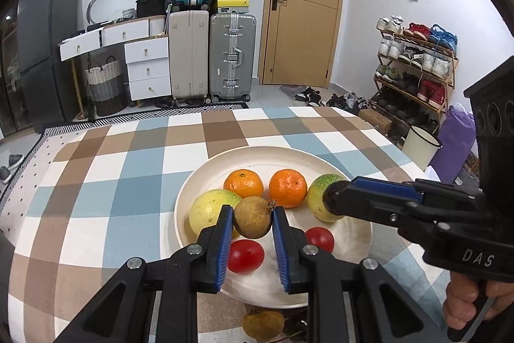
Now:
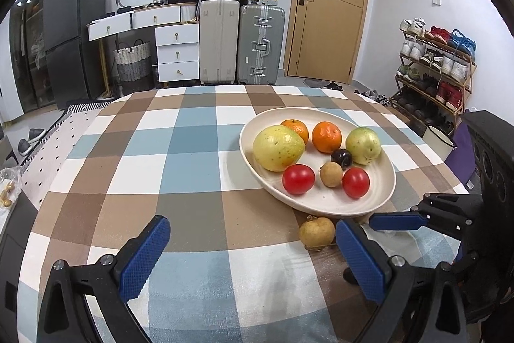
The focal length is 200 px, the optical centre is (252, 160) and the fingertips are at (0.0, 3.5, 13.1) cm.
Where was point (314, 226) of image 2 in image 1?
[256, 323]
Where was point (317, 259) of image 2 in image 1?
out of view
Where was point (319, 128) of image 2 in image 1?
[277, 180]
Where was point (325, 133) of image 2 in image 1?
[285, 186]
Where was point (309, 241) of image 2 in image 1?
[252, 336]
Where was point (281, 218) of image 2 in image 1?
[226, 301]
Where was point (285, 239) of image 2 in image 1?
[230, 324]
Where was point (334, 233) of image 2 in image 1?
[282, 326]
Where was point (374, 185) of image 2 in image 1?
[344, 244]
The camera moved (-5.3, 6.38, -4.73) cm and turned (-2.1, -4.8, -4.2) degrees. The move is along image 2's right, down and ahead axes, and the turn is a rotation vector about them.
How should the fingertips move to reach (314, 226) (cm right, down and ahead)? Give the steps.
In image 1: (256, 323)
Lens distortion: too large to triangulate
Depth ≈ 17.0 cm
Right of the camera ≈ 5.7 cm
Down from the camera ≈ 6.0 cm
From the fingertips = (right, down, depth) - fingertips = (5.7, 6.0, 17.0) - (0.0, 3.5, 13.1) = (5.7, 2.5, 3.9) cm
If I closed now, would that point be between the fingertips? no
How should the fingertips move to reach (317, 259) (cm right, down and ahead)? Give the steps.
In image 1: out of view, so can't triangulate
Depth ≈ 17.1 cm
Right of the camera ≈ 6.4 cm
Down from the camera ≈ 9.8 cm
From the fingertips = (right, down, depth) - fingertips = (6.4, 9.8, 17.1) - (0.0, 3.5, 13.1) = (6.4, 6.3, 4.0) cm
If I closed now, would that point be between the fingertips? no
